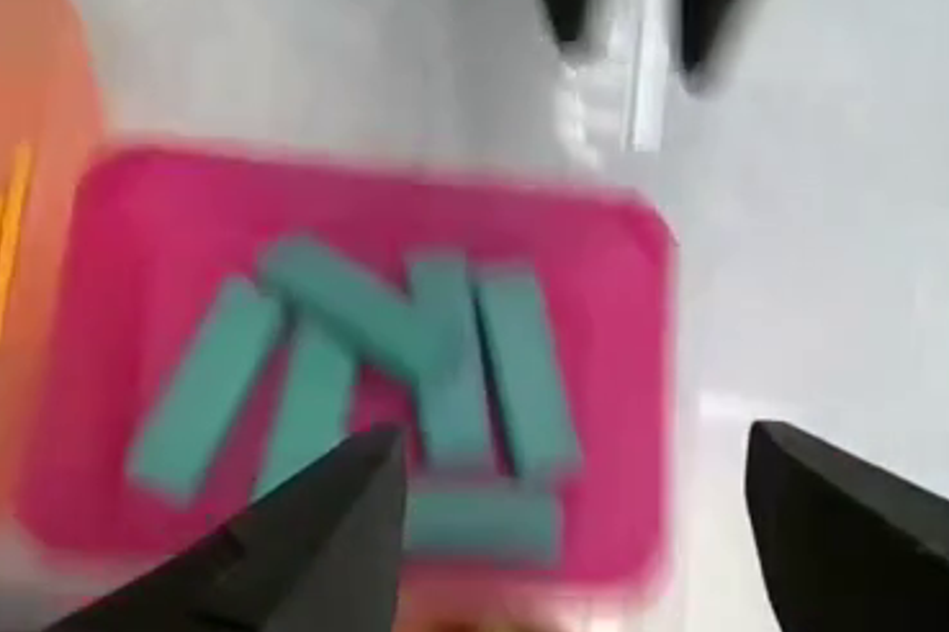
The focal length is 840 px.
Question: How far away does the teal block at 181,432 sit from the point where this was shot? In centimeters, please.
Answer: Around 28.6 cm.

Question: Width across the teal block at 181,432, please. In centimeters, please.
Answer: Around 2.6 cm.

